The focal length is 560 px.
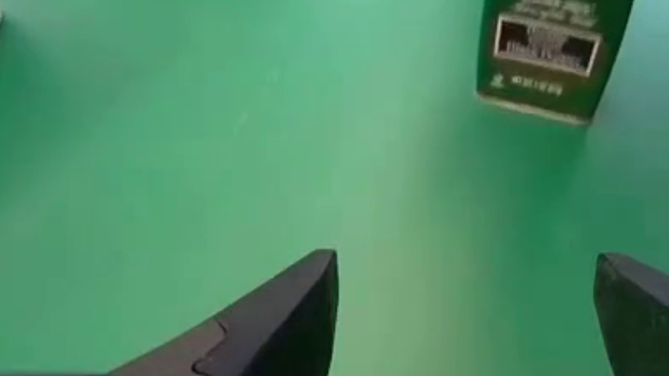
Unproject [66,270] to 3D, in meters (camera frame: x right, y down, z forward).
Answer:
(-0.104, 0.032, 0.233)

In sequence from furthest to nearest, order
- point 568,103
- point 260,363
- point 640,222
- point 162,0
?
point 162,0, point 568,103, point 640,222, point 260,363

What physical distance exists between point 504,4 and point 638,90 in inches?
3.76

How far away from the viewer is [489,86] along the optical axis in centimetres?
25.8

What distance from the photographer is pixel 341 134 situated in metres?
0.26

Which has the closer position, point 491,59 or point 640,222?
point 640,222

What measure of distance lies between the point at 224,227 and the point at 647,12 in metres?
0.26

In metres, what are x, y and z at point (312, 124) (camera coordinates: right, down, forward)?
(-0.010, -0.030, 0.269)

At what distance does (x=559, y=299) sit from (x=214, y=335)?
0.535ft

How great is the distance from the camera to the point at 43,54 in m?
0.32

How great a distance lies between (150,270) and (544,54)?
0.608 feet

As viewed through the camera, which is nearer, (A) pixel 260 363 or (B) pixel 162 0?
(A) pixel 260 363

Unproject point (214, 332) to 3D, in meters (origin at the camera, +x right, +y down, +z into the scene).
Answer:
(-0.015, 0.018, 0.073)

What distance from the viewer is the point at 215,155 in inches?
10.34

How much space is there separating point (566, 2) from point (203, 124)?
17.3cm

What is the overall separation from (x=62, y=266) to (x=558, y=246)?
19.7 centimetres

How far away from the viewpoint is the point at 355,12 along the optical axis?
32.1cm

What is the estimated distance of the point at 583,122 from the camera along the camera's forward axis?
0.824 ft

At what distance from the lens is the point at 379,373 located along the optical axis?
0.630ft

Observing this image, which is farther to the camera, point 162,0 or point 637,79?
point 162,0

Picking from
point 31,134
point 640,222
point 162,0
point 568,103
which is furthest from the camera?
point 162,0

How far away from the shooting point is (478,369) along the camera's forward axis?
0.19m

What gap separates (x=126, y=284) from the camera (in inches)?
8.88
